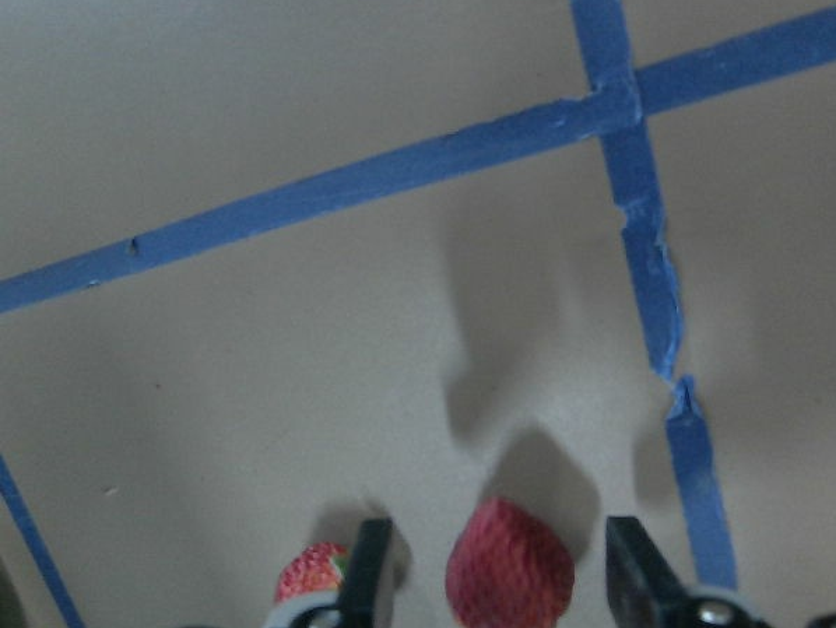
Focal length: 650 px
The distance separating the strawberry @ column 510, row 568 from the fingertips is 12 millimeters.
